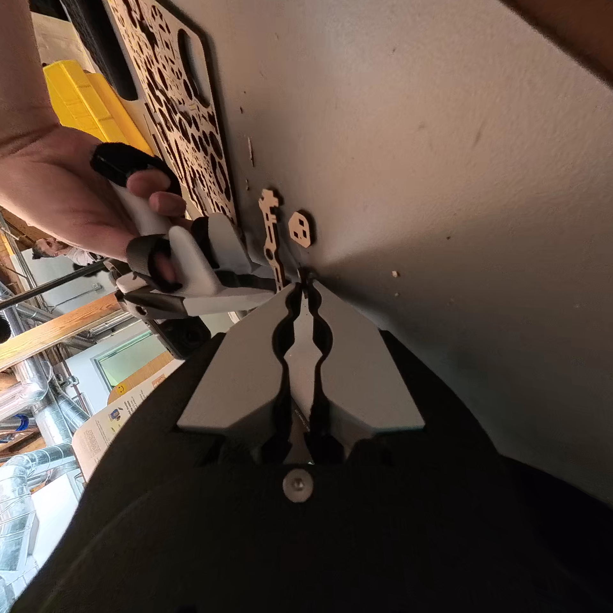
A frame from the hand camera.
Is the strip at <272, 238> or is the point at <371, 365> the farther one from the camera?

the strip at <272, 238>

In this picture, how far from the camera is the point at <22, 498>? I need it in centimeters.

about 203.5 centimetres

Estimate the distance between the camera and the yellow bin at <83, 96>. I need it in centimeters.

about 39.6 centimetres

